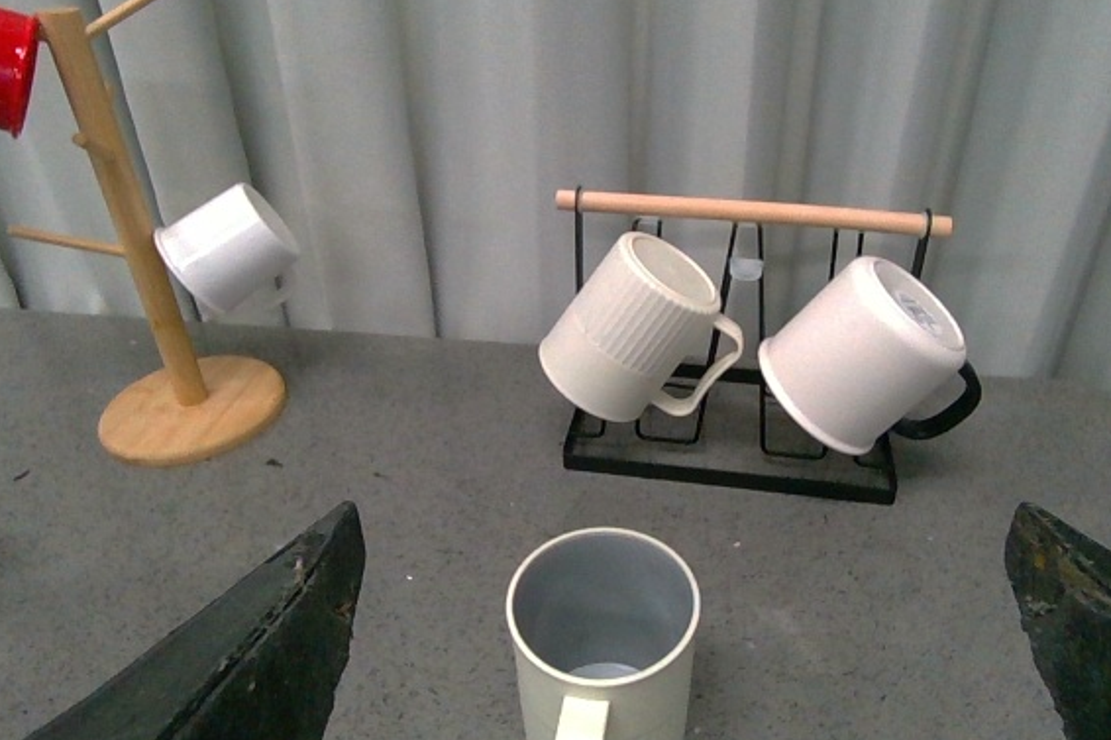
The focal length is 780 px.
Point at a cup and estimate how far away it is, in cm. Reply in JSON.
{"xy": [599, 660], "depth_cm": 40.7}
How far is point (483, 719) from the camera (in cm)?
38.2
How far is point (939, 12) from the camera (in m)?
0.522
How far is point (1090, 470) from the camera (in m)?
0.545
